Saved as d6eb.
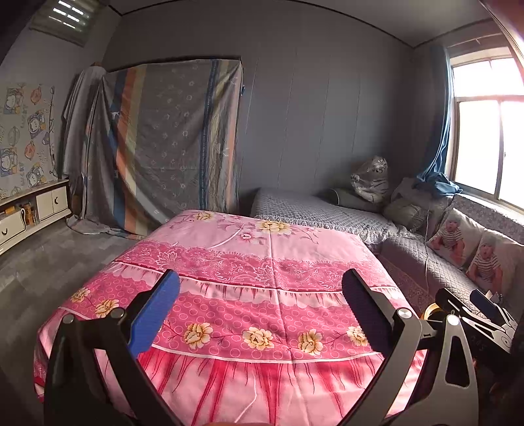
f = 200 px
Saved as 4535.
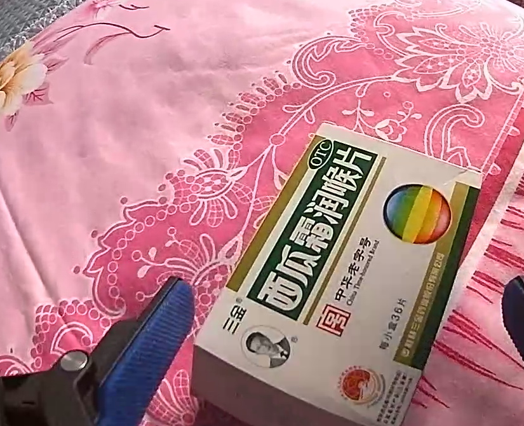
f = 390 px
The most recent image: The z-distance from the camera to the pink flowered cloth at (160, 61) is 0.7 feet.
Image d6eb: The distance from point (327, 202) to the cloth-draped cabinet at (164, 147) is 5.3 feet.
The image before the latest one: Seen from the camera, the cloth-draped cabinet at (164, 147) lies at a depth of 4.9 feet.
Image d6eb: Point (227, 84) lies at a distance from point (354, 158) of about 5.1 feet.
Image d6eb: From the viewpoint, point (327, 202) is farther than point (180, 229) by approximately 4.5 feet.
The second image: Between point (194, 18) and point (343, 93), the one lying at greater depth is point (194, 18).
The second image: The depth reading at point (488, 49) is 0.6 feet.
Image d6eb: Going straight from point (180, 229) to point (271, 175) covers 5.3 feet.
